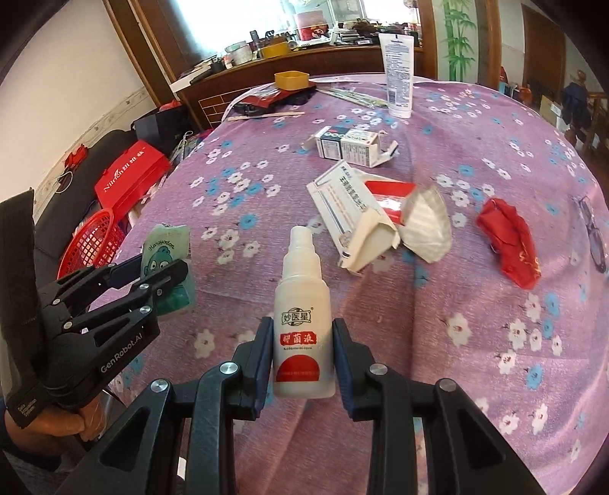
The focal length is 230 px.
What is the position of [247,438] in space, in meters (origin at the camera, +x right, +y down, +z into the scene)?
(-0.040, 0.131, 0.134)

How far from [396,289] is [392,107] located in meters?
0.339

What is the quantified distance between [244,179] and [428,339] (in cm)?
29.6

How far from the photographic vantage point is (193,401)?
6.4 cm

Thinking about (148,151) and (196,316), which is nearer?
(196,316)

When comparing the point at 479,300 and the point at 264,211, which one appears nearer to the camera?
the point at 479,300

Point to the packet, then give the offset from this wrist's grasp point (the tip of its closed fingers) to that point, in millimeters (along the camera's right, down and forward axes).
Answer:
(168, 255), offset (-107, -42, 37)

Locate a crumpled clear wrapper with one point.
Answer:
(426, 225)

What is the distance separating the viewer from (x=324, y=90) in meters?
0.457

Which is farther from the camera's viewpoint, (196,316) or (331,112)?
(331,112)

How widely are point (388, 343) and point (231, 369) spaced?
12.4 cm

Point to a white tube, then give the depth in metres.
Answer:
(398, 74), 0.264 metres

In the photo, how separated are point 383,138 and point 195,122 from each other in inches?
50.17

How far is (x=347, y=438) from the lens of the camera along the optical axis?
12.4 cm

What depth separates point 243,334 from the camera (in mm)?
191

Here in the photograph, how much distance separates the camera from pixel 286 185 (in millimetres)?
282

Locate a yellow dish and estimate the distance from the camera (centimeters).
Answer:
(291, 80), 38.6 centimeters

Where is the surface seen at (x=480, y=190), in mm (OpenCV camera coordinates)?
(217, -88, 210)

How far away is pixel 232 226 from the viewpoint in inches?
10.33

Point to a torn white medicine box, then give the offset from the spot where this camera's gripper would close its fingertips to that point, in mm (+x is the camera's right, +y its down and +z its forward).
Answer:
(343, 206), offset (37, -87, 73)

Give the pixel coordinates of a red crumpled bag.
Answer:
[512, 244]

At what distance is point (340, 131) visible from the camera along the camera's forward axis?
10.47 inches

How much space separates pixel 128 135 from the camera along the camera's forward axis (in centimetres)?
92.9
